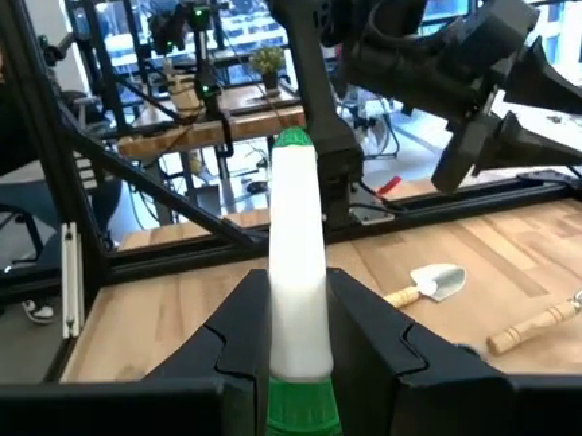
[request] What's the camera depth reading for the fork near (561, 316)? I need it in millimeters. A rough figure will do.
[reply] ~433 mm
[request] Is the spot at (528, 300) farther from the camera than the spot at (340, 220), or is it the other way around?
[reply] the spot at (340, 220)
[request] Tell me the distance from the camera to the spot at (380, 250). I need it in millimeters. A rough figure will do.
[reply] ~623 mm
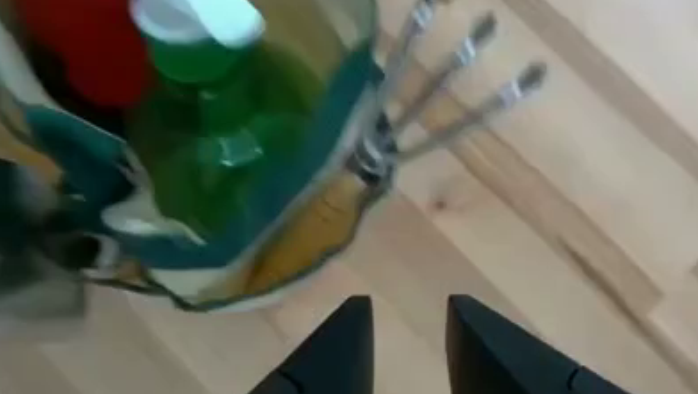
[request] What's the camera depth reading for the spot at (319, 282)? I need it in millimeters. A rough figure will do.
[reply] ~282 mm
[request] Is the spot at (419, 27) farther from the camera than the spot at (328, 4), or is it the other way around?
[reply] the spot at (419, 27)
[request] Tell me the distance from the camera to the spot at (515, 211). I need it in millimeters. A rough figure will do.
[reply] ~289 mm
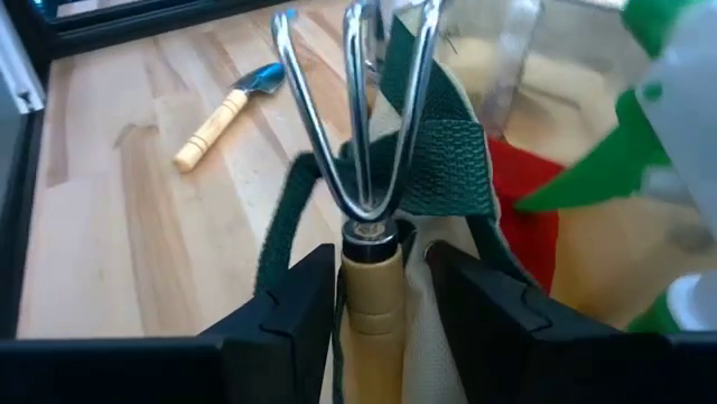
[request] What's the camera depth reading for the spot at (453, 27)? I need it in millimeters. A rough figure will do.
[reply] ~146 mm
[request] Is the spot at (226, 81) farther from the camera than the spot at (212, 310), or is it the other way around?
[reply] the spot at (226, 81)
[request] Tell me the distance from the camera to the spot at (169, 310). I need it in millimeters. A rough figure will do.
[reply] ~210 mm
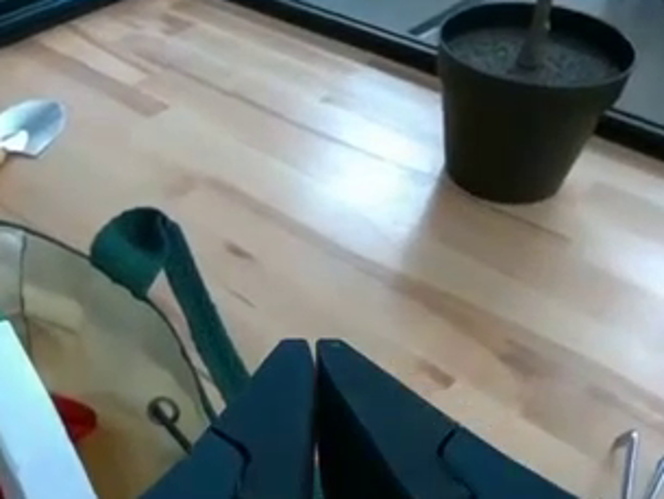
[request] What's the camera depth reading for the green-capped spray bottle near (9, 410)? I need it in millimeters. A rough figure will do.
[reply] ~153 mm
[request] Is the spot at (260, 293) farther from the camera than the spot at (406, 495), or is it the other way around?
[reply] the spot at (260, 293)
[request] Tell me the distance from the camera to the spot at (55, 489). I need it in millimeters. A rough figure will do.
[reply] ~142 mm
